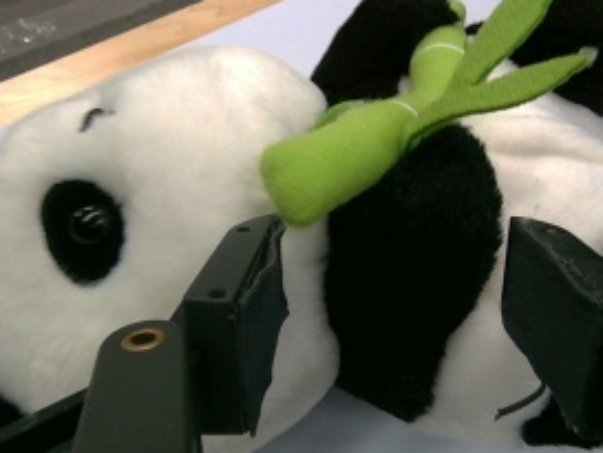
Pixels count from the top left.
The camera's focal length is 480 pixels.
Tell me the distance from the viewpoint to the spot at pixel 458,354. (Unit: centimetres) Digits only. 12.8
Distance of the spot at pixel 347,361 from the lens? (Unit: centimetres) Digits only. 14.5
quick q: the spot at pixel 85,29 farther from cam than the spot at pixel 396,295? Yes.
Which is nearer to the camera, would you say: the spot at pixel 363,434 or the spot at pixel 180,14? spot at pixel 363,434
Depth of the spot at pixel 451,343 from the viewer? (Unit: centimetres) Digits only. 12.9
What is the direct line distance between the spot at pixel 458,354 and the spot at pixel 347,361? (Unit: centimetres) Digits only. 3.4
